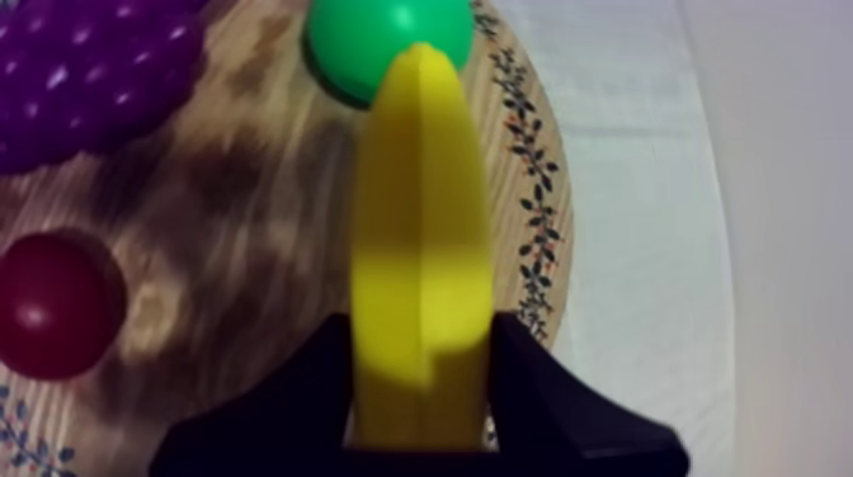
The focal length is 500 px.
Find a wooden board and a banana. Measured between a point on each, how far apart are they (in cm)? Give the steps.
Wooden board: at (229, 267), depth ≈ 17.3 cm
Banana: at (419, 190), depth ≈ 11.4 cm
Offset across the image ≈ 7.7 cm
Depth offset = 17.3 − 11.4 = 5.9 cm
Total distance = √(offset across the image² + depth offset²) = √(7.7² + 5.9²) = 9.7 cm
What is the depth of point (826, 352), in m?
0.30
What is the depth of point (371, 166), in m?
0.12
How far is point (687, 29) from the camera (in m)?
0.36
